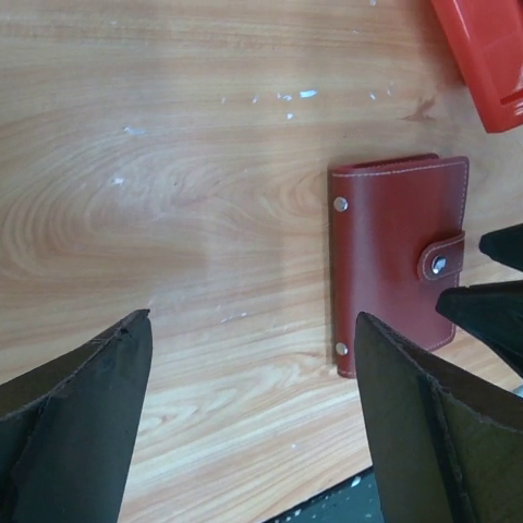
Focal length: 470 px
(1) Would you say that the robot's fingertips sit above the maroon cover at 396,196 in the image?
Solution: No.
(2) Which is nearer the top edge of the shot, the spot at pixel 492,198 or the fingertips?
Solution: The spot at pixel 492,198 is nearer the top of the shot than the fingertips.
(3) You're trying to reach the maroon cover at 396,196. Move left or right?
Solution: I'd say right.
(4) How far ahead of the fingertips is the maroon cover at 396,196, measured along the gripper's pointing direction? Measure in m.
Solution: 0.084 m or so.
